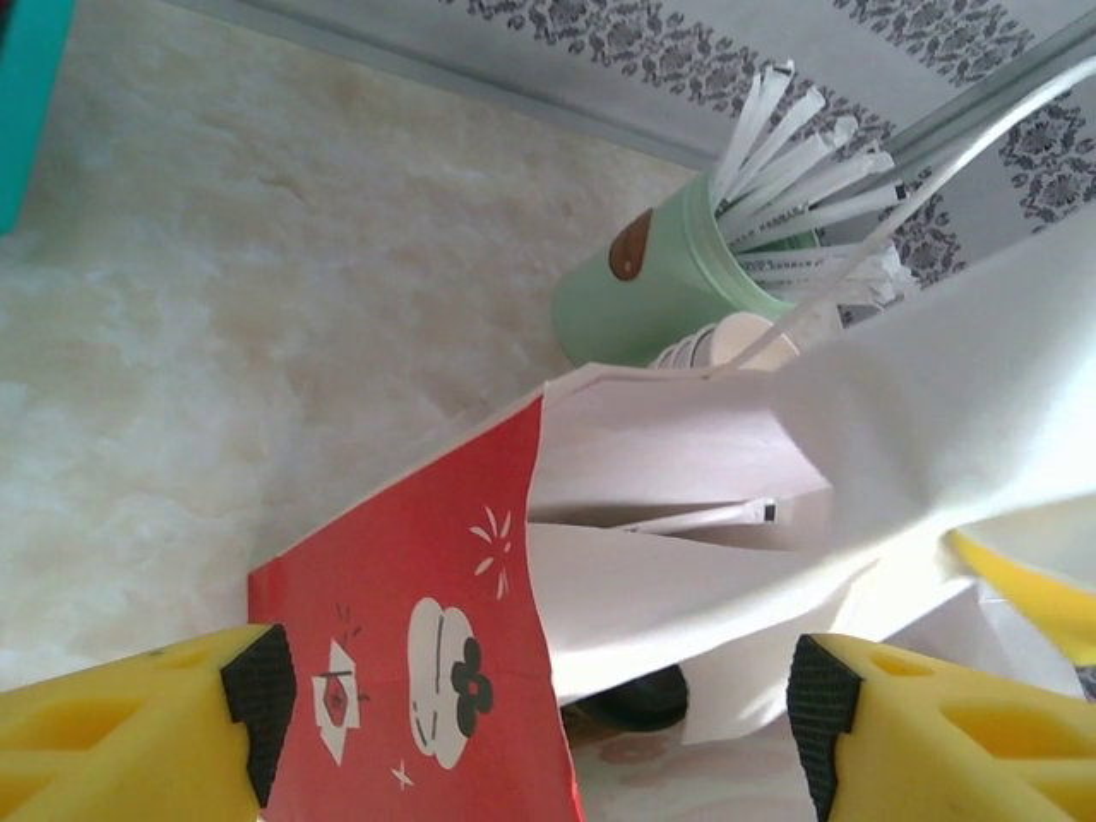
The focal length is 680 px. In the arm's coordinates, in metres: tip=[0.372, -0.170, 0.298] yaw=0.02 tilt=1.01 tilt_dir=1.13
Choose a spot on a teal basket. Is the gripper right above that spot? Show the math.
Teal basket: pixel (31, 59)
Where the gripper would land: (185, 686)
Offset right in the picture ≈ -0.114 m
Offset up in the picture ≈ 0.215 m
Picture right, in the arm's axes = (cos(yaw), sin(yaw)) = (cos(0.02), sin(0.02)) = (1.000, 0.020)
Picture up, in the arm's axes = (-sin(yaw), cos(yaw)) = (-0.020, 1.000)
Move = offset right × picture right + offset up × picture up = -0.114 × (1.000, 0.020) + 0.215 × (-0.020, 1.000) = (-0.118, 0.213) m
Goal = tip + move = (0.372, -0.170) + (-0.118, 0.213) = (0.254, 0.043) m
Length of the move = √((-0.118)² + 0.213²) = 0.244 m
Lined up (within 0.02 m)? 0.244 ≥ 0.02, so no
